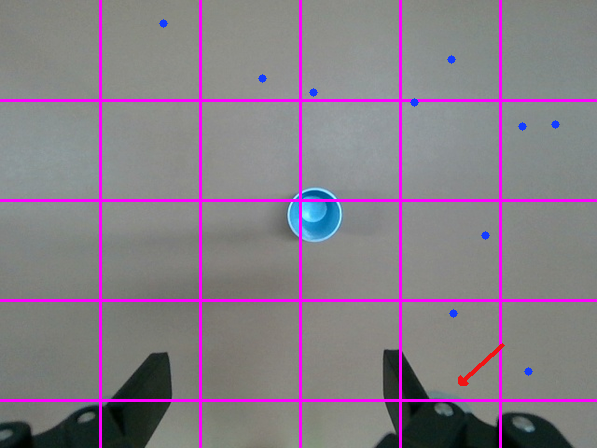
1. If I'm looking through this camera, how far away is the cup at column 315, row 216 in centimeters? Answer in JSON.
{"result_cm": 62.9}
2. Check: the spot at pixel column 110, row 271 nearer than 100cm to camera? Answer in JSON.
{"result": true}
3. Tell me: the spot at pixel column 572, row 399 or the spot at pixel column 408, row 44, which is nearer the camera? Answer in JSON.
{"result": "spot at pixel column 408, row 44"}
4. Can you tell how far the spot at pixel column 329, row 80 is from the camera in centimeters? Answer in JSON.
{"result_cm": 59.9}
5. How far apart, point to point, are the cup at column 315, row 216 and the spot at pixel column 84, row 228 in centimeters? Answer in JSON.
{"result_cm": 41.5}
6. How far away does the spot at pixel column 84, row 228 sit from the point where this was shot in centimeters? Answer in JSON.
{"result_cm": 64.5}
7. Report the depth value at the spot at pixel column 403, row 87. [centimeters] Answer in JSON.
{"result_cm": 59.9}
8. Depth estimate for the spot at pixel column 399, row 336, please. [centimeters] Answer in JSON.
{"result_cm": 66.4}
